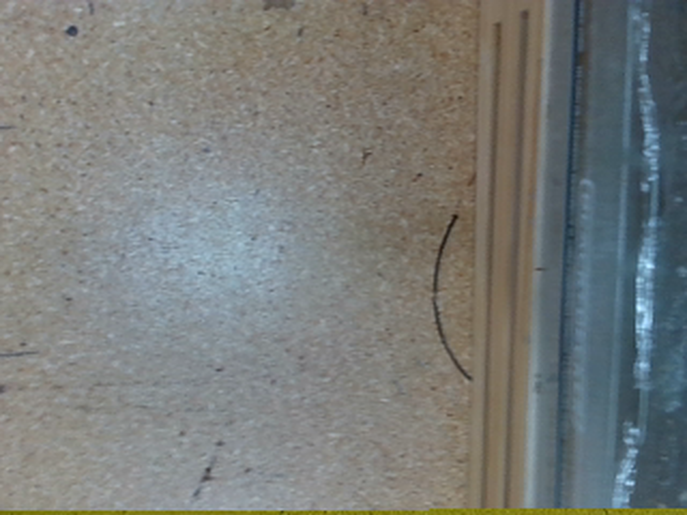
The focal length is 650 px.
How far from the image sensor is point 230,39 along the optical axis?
236 mm

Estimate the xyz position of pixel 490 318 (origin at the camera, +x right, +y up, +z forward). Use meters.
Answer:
(0.052, -0.024, 0.247)

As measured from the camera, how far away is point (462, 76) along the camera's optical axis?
9.77 inches

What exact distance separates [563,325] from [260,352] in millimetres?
121

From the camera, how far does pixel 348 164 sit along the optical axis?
0.819 ft

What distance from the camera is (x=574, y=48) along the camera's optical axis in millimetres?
176

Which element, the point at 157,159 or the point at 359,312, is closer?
the point at 157,159

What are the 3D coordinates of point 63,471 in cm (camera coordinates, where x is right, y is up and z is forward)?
(-11.5, -8.6, 26.2)

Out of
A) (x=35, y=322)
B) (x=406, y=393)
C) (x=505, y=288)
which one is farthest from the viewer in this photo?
(x=406, y=393)

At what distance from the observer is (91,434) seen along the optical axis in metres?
0.260

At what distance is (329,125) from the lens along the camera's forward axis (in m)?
0.246

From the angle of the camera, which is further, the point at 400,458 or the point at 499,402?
the point at 400,458

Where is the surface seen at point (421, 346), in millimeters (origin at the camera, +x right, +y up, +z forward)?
(28, -38, 268)

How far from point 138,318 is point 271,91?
0.328ft

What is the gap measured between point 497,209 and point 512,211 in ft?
0.053

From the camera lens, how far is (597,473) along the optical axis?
191mm

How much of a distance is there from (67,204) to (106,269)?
0.027 metres

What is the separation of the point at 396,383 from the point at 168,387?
91 mm

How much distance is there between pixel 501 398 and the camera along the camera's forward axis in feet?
0.781

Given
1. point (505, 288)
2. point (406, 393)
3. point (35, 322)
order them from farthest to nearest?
point (406, 393) → point (35, 322) → point (505, 288)

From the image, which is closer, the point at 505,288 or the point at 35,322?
the point at 505,288

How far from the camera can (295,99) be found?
24.3 centimetres

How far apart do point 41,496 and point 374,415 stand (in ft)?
0.448
